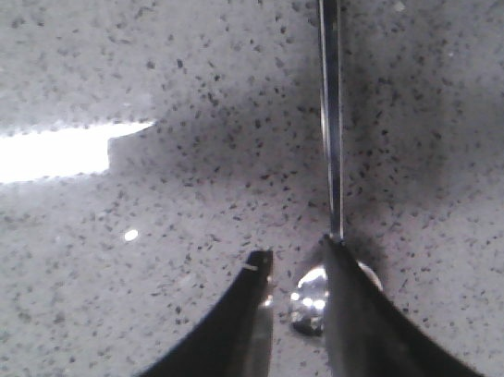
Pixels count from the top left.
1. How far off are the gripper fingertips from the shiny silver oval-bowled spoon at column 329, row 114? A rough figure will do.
6 centimeters.
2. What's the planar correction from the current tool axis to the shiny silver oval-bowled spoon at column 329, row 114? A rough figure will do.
Right 1 centimeter / up 3 centimeters.
